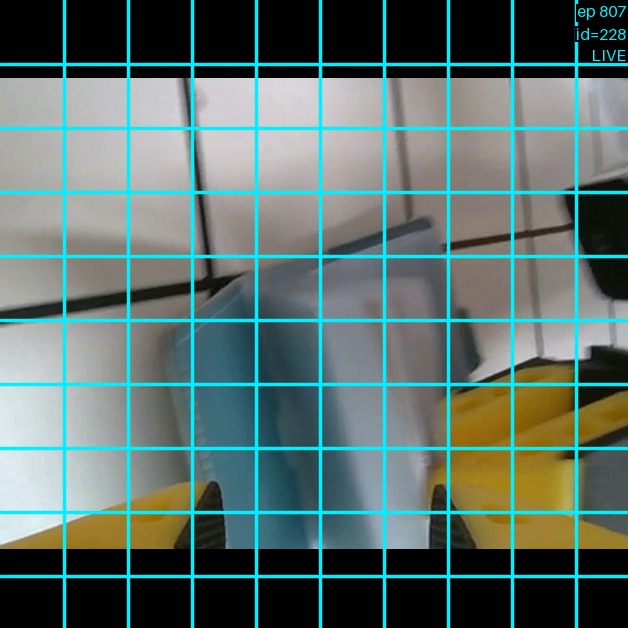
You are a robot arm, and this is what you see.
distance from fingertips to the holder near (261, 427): 3 inches
